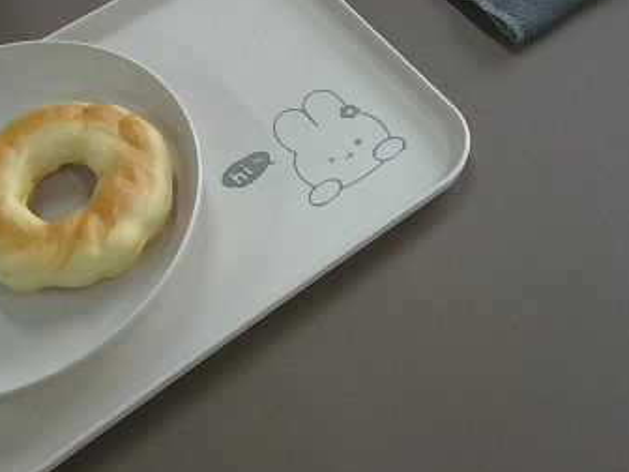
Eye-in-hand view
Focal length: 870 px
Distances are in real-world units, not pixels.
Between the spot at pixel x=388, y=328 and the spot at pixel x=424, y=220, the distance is 6 cm.
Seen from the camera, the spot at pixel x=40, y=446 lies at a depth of 40 cm.
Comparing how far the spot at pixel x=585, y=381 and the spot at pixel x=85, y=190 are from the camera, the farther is the spot at pixel x=85, y=190.
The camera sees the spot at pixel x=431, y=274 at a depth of 42 cm.
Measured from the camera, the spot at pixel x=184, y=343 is 42 cm away.
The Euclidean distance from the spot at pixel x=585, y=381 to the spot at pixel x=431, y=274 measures 9 cm.
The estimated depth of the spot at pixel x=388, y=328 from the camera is 41 cm.
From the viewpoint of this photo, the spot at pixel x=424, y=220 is 43 cm away.
